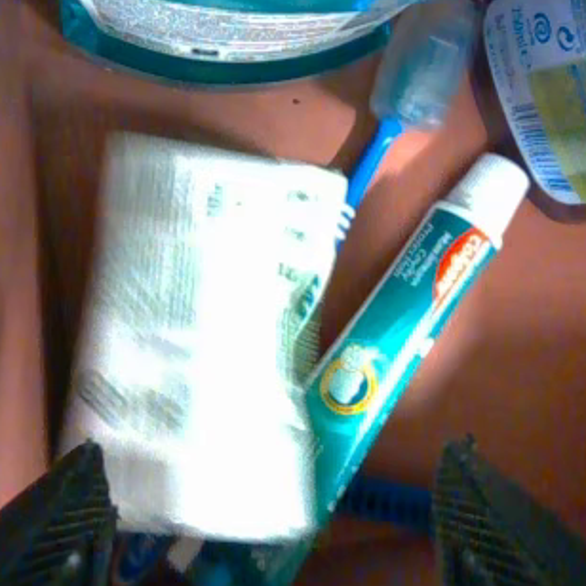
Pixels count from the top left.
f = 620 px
Distance from the toothpaste tube at pixel <362, 375> to the white cap at pixel <489, 191>? Approximately 6 centimetres.
Check whether the width of the white cap is under 4 centimetres. Yes.
